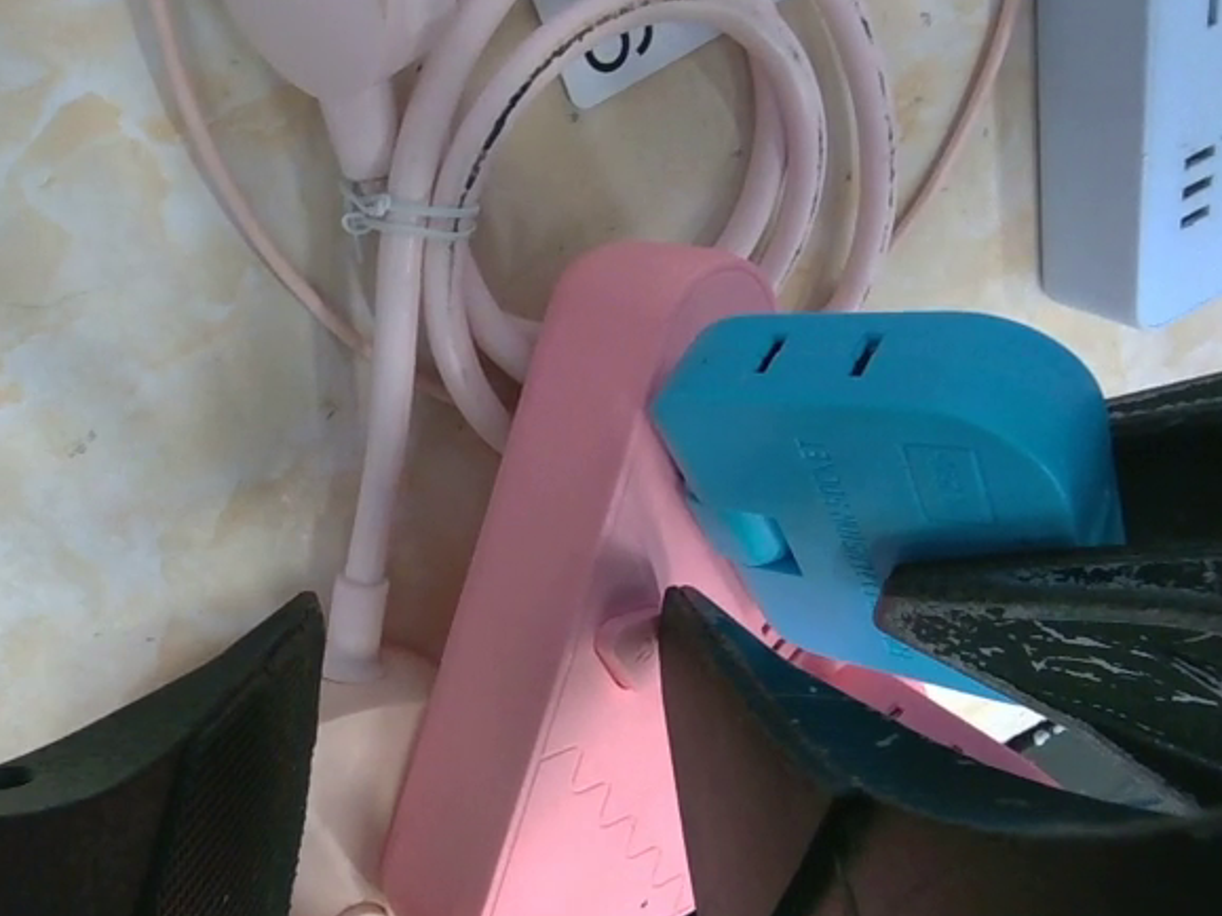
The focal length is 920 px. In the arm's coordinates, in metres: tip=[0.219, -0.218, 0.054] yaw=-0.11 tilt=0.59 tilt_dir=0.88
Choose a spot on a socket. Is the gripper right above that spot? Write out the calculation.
Socket: pixel (1174, 60)
Going straight down, the gripper lands at: (493, 606)
Error right in the picture ≈ 0.141 m
Error up in the picture ≈ 0.086 m
Picture right, in the arm's axes = (cos(yaw), sin(yaw)) = (cos(-0.11), sin(-0.11)) = (0.994, -0.110)
Picture up, in the arm's axes = (-sin(yaw), cos(yaw)) = (0.110, 0.994)
Move = error right × picture right + error up × picture up = 0.141 × (0.994, -0.110) + 0.086 × (0.110, 0.994) = (0.150, 0.070) m
New position = tip + move = (0.219, -0.218) + (0.150, 0.070) = (0.369, -0.148) m
Length of the move = √(0.150² + 0.070²) = 0.166 m
Lined up (within 0.02 m)? 0.166 ≥ 0.02, so no
